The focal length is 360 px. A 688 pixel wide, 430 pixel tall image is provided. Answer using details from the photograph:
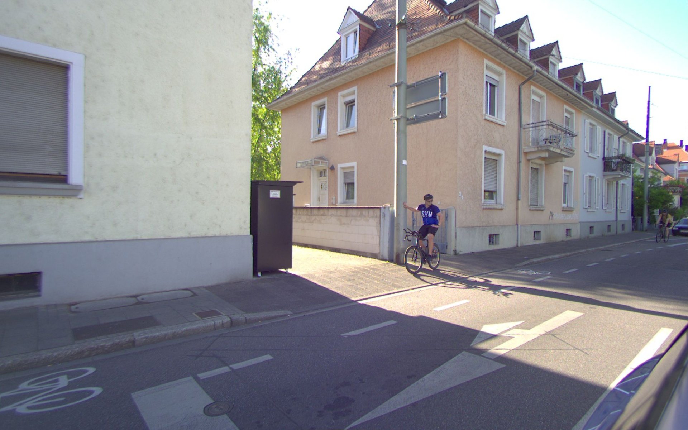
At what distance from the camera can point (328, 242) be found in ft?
39.3

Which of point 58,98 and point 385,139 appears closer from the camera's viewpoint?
point 58,98

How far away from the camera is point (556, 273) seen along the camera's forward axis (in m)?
9.15

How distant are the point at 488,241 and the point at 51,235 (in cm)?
1278

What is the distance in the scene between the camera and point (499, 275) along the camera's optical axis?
866 centimetres

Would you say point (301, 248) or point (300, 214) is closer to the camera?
point (301, 248)

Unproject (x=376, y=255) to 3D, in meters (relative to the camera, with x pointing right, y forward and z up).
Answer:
(1.06, 10.26, -1.24)

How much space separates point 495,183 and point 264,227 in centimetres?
1039

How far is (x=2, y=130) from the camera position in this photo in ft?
16.3

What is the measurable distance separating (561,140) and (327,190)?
10.7m

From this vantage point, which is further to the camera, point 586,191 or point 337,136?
point 586,191

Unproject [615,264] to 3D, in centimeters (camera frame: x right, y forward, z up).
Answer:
(828, 1065, -154)

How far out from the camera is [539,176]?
55.7 feet

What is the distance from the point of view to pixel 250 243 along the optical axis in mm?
7152

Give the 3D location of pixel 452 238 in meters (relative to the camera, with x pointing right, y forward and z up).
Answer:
(3.83, 11.99, -0.91)

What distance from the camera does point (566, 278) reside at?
8.35 m

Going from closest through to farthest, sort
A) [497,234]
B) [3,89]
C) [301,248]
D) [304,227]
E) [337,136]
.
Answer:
[3,89], [301,248], [304,227], [497,234], [337,136]

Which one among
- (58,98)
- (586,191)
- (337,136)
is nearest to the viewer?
(58,98)

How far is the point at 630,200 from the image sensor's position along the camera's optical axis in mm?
27480

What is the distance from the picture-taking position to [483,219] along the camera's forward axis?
522 inches

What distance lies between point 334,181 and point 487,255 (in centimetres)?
796

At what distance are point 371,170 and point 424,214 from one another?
630cm

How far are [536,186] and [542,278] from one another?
985 centimetres
